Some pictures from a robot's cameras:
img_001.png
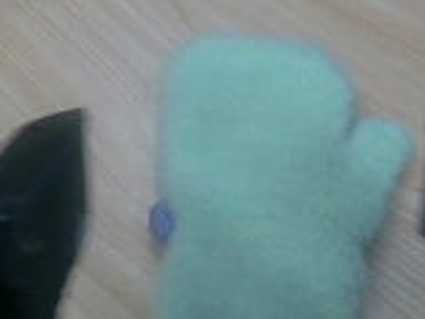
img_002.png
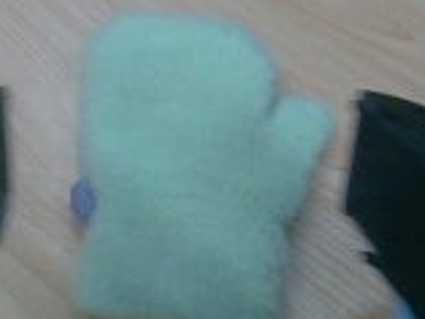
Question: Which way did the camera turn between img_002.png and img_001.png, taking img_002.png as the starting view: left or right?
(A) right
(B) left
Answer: (B) left

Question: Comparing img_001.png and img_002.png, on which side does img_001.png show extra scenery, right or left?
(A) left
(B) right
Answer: (A) left

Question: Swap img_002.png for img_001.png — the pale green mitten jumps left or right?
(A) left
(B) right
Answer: (B) right

